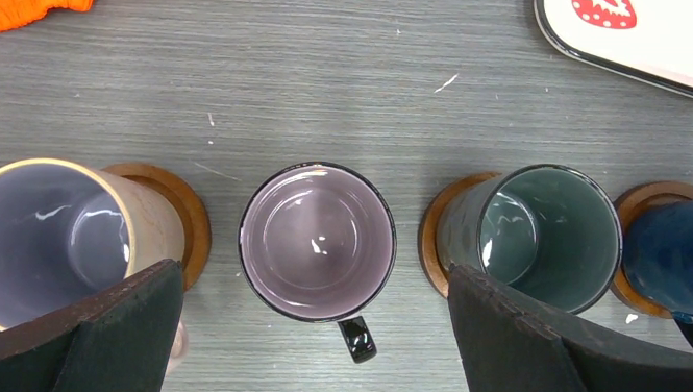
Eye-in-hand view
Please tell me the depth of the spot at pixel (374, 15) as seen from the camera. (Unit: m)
about 0.363 meters

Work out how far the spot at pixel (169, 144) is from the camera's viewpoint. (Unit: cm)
about 33.3 centimeters

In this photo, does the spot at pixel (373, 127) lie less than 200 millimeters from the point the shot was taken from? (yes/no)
no

